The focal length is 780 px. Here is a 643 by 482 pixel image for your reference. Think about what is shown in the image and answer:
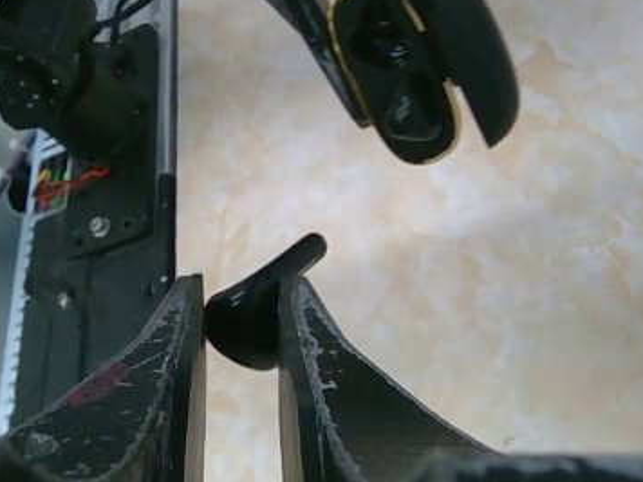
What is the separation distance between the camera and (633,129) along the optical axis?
0.400 metres

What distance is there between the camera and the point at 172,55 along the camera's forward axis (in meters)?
0.589

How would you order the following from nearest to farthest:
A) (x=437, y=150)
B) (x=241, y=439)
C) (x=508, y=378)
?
(x=437, y=150) < (x=508, y=378) < (x=241, y=439)

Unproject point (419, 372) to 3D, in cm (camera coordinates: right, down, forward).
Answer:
(4.7, 6.4, 39.2)

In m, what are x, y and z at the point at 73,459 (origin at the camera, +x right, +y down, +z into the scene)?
(-0.022, 0.019, 0.068)

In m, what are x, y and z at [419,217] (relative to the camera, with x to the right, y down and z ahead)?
(0.053, -0.013, 0.431)

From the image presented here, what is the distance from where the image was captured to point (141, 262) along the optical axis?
0.501m

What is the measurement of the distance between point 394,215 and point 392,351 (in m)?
0.078

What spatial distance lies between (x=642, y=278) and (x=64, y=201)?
38.9 centimetres

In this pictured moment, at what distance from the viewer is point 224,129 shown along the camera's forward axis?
0.528 meters

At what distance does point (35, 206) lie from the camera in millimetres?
571

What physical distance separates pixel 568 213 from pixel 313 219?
143 millimetres

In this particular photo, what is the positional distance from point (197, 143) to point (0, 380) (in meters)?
0.204

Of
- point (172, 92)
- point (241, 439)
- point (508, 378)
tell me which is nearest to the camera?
point (508, 378)

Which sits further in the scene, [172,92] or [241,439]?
[172,92]

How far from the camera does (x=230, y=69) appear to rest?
0.552 meters

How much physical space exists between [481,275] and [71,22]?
0.288m

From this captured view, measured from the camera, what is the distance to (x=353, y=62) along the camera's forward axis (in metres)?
0.207

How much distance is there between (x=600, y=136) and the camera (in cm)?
40.7

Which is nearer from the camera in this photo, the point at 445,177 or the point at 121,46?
the point at 445,177

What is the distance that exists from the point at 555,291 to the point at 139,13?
42.1cm

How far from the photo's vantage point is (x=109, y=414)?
0.083m

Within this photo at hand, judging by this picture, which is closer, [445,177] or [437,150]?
[437,150]
